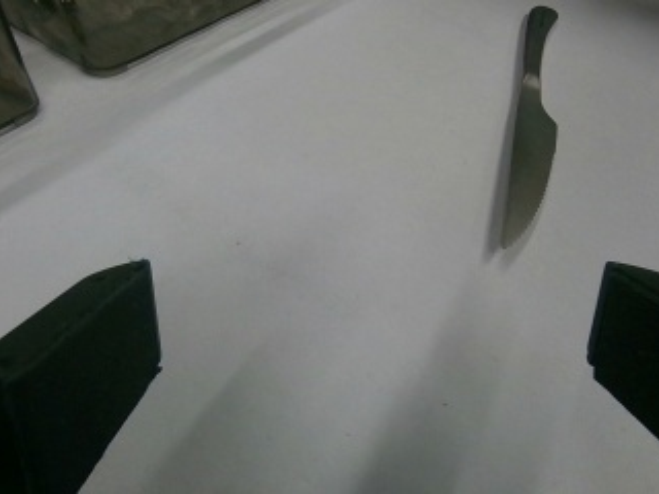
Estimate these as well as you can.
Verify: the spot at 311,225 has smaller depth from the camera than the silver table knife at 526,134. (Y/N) Y
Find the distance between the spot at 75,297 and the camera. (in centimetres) 7.2cm
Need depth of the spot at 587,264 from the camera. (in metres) 0.169m
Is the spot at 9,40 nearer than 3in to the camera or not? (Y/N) N
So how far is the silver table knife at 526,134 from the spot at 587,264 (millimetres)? 72mm
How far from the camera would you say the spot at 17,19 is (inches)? 7.7in
